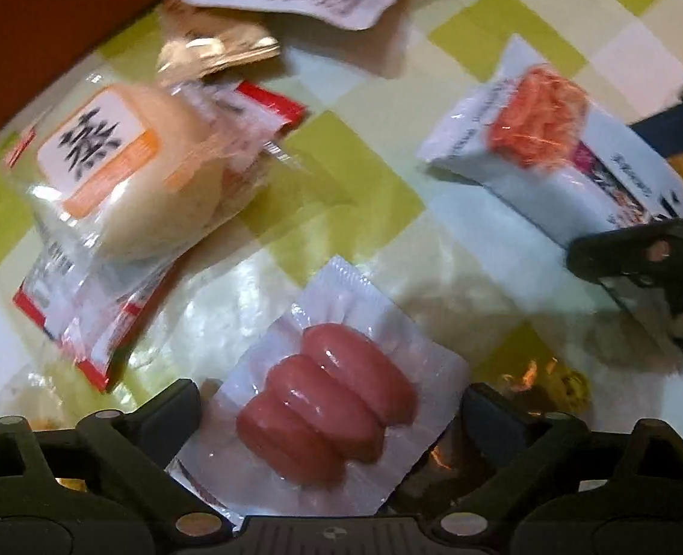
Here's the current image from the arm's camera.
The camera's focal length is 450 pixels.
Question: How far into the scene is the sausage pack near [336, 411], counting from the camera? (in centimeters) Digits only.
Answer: 12.7

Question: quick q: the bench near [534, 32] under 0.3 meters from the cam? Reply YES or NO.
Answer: YES.

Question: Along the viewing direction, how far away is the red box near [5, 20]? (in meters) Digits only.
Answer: 0.114

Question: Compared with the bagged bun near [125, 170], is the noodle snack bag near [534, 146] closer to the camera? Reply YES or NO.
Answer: NO.

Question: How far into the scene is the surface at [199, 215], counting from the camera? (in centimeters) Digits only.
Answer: 13.2

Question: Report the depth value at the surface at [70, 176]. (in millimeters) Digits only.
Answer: 103

